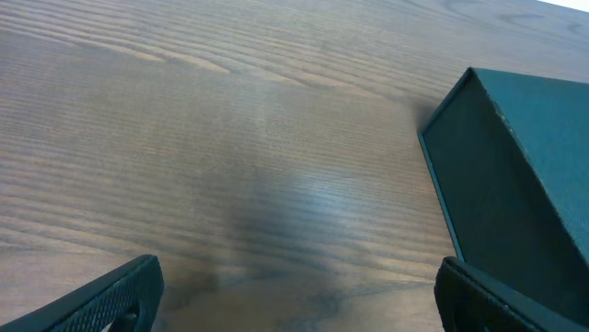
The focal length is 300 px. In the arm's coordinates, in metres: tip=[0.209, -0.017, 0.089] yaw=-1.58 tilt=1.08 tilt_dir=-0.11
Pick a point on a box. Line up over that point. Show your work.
Box: pixel (503, 136)
Where the gripper would land: (261, 319)
Offset right in the image ≈ 0.140 m
Offset up in the image ≈ 0.099 m
Image right, in the arm's axes = (cos(yaw), sin(yaw)) = (cos(-1.58), sin(-1.58)) = (-0.009, -1.000)
Image up, in the arm's axes = (-sin(yaw), cos(yaw)) = (1.000, -0.009)
Move = offset right × image right + offset up × image up = 0.140 × (-0.009, -1.000) + 0.099 × (1.000, -0.009) = (0.098, -0.141) m
Goal = tip + move = (0.209, -0.017) + (0.098, -0.141) = (0.307, -0.158) m
Distance to move = √(0.098² + (-0.141)²) = 0.172 m
Lined up before moving (within 0.02 m)? 0.172 ≥ 0.02, so no
